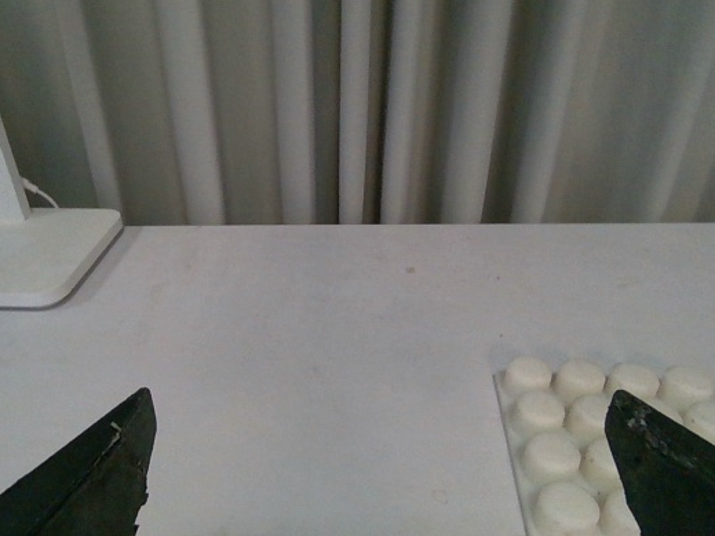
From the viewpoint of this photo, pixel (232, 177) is 0.619m away.
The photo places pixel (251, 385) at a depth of 0.368m.
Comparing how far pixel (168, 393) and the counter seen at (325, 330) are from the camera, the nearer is pixel (168, 393).
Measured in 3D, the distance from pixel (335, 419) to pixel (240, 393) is 0.067m.
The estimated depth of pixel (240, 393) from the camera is 0.360m.
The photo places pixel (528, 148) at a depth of 0.582m.
